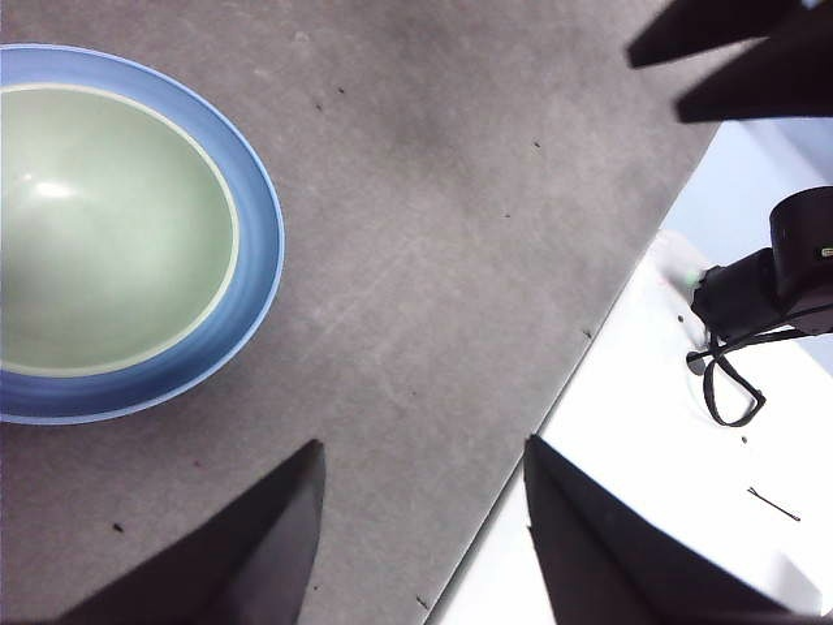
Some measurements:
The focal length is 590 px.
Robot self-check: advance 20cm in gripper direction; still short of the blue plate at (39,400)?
no

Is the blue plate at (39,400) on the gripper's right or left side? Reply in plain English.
Relative to the gripper, the blue plate at (39,400) is on the left.

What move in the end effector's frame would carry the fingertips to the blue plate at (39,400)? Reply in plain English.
In the end effector's own frame, reaching the blue plate at (39,400) takes a move of 15.6cm left, 4.5cm down and 10.6cm forward.

